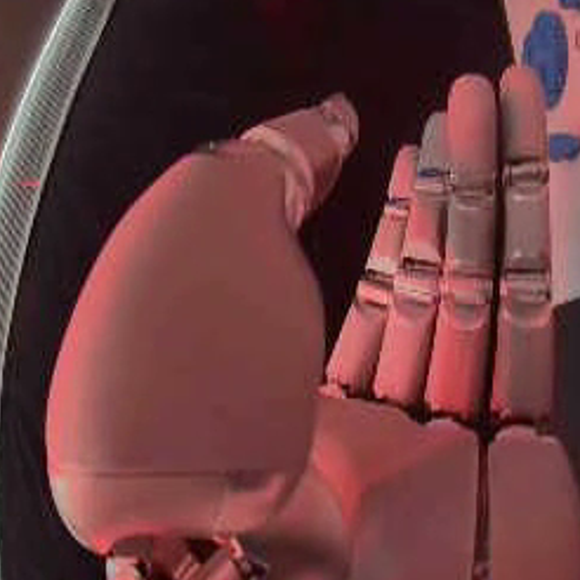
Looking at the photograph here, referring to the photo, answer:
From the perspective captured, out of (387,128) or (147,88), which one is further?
(147,88)

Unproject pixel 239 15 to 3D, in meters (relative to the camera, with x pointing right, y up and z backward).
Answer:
(-0.163, 0.644, -0.792)

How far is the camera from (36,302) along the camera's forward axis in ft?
3.491

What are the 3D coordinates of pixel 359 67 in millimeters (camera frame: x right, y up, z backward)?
(155, 398, -629)

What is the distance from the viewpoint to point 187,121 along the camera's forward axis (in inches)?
32.18

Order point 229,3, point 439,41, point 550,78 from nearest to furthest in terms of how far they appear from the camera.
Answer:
point 550,78 < point 439,41 < point 229,3

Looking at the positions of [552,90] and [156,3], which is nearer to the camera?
[552,90]

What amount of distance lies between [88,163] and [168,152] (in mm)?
438

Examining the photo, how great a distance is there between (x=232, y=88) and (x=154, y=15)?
598 millimetres

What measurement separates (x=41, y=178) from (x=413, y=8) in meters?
1.441

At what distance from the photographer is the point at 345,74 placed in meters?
0.641

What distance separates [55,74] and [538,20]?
160.1cm

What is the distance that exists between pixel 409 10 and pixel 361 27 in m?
0.121

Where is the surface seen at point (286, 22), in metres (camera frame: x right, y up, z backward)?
(-0.017, 0.564, -0.719)

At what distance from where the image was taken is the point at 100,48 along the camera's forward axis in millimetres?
1121

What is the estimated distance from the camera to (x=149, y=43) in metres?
0.960

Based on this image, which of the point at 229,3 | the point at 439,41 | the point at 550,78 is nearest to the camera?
the point at 550,78

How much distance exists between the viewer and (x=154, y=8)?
3.243ft

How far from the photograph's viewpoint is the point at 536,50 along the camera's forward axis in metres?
0.164

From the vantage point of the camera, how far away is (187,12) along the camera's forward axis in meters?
0.895

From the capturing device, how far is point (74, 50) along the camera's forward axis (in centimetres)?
107.7

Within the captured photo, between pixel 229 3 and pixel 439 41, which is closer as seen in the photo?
pixel 439 41
